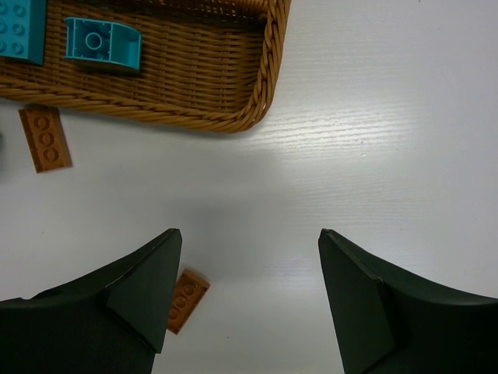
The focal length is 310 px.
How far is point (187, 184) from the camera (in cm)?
30.8
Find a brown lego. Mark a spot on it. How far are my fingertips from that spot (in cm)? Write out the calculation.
Where the fingertips would meet: at (248, 235), depth ≈ 14.9 cm
Brown lego: at (40, 120), depth ≈ 30.0 cm
Forward = object depth − fingertip depth = 30.0 − 14.9 = 15.1 cm
Right of the fingertips ≈ -20.9 cm
Down from the fingertips ≈ -9.1 cm
Distance = √(forward² + right² + down²) = √(15.1² + (-20.9)² + (-9.1)²) = 27.3 cm
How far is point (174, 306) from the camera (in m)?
0.32
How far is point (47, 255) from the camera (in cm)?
32.1
